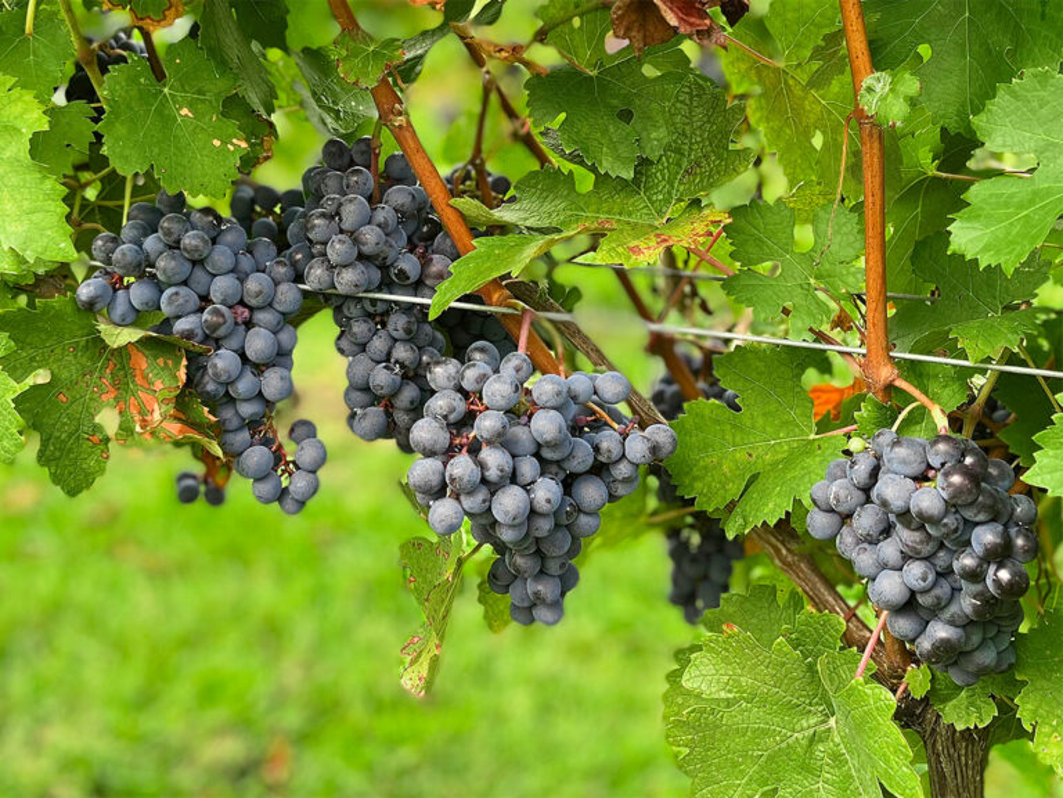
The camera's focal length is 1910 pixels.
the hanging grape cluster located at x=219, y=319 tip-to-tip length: 145 mm
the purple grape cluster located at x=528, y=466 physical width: 106 mm
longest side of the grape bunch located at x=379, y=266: 137 mm
